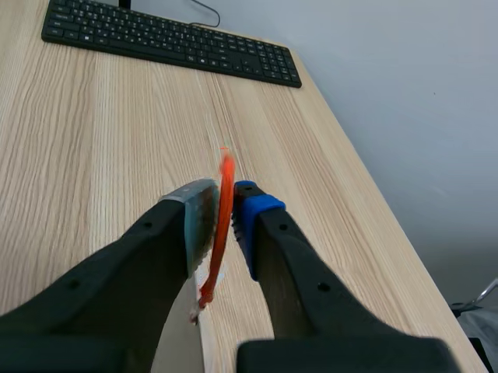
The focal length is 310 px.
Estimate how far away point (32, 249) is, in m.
0.253
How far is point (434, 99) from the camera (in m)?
0.604
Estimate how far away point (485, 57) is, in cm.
53.2
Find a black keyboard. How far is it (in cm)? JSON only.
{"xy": [82, 23], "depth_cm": 43.4}
